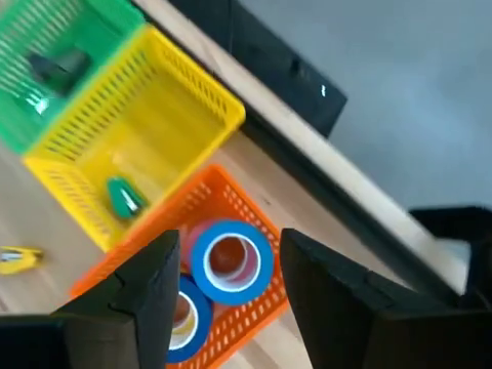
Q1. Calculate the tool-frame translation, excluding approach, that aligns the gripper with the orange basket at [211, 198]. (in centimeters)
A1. Aligning the claw with the orange basket at [211, 198] in the gripper's frame takes 0.4 centimeters to the left and 5.9 centimeters down.

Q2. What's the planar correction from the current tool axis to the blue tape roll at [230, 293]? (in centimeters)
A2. Move 0.8 centimeters to the right and 9.7 centimeters down.

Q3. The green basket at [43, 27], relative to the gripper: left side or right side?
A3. Left.

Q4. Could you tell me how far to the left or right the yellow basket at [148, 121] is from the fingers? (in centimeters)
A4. It's 6.4 centimeters to the left.

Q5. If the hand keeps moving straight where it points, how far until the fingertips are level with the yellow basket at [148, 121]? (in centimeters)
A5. Something like 22.2 centimeters.

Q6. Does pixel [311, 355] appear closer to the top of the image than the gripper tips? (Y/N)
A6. N.

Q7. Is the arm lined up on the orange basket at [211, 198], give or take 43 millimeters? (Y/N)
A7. N

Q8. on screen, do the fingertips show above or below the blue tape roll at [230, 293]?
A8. In the camera image, the fingertips are above the blue tape roll at [230, 293].

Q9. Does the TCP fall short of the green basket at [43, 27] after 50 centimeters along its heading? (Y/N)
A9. N

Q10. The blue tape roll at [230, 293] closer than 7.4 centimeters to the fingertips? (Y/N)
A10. N

